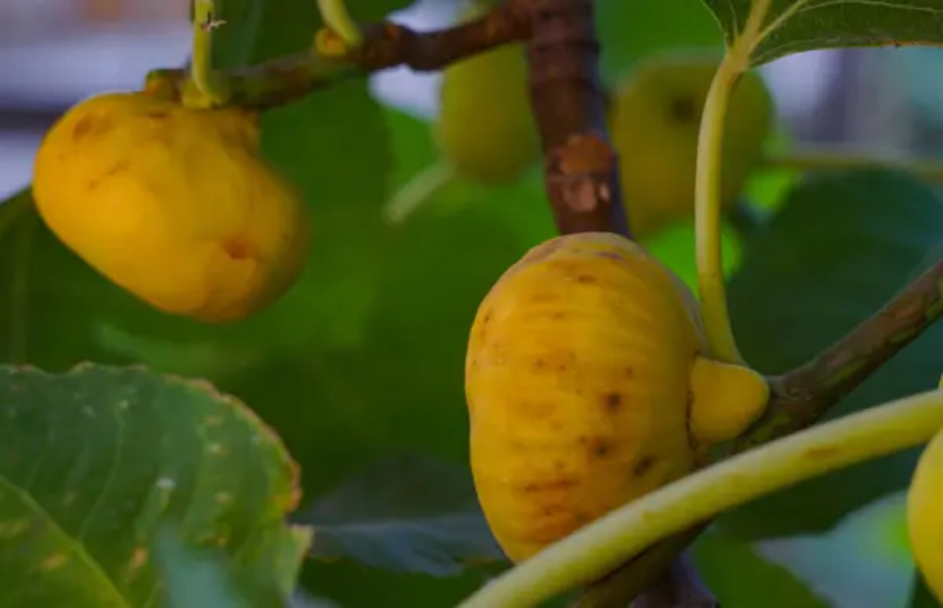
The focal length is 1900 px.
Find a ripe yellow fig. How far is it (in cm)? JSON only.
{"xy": [591, 387], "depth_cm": 27.1}
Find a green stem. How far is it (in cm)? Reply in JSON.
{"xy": [714, 216], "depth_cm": 30.3}
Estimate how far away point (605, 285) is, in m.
0.277
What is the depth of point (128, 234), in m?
0.331
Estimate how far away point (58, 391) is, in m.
0.306
